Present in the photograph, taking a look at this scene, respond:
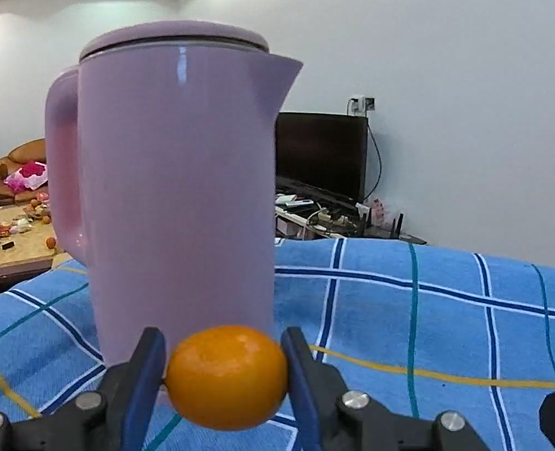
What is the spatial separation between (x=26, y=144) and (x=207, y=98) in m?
3.673

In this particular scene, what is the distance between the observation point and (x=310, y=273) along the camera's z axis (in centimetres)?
31.3

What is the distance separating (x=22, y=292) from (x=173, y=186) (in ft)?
0.704

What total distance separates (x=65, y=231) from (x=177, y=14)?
4.611 m

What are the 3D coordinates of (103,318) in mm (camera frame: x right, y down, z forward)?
(-112, 59, 190)

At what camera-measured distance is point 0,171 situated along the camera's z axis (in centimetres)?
252.2

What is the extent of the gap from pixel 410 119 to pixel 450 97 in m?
0.253

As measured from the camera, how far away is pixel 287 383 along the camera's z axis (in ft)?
0.323

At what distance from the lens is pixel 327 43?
1.836 meters

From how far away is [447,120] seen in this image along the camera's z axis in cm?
133.5

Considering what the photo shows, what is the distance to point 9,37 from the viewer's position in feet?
8.410

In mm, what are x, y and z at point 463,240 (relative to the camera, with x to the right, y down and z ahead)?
(847, 51, 1355)

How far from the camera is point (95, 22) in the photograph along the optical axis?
3169mm

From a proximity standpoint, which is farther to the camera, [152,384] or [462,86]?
[462,86]

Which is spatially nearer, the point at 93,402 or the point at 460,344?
the point at 93,402

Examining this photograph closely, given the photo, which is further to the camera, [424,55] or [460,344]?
[424,55]

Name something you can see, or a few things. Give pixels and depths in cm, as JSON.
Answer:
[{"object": "low table", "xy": [28, 246], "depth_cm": 118.5}, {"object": "blue checked cloth", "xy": [451, 314], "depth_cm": 26.4}, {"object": "purple kettle", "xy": [171, 183], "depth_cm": 15.8}, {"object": "orange mandarin", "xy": [228, 376], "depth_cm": 8.7}]

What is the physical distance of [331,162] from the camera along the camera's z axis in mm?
1821
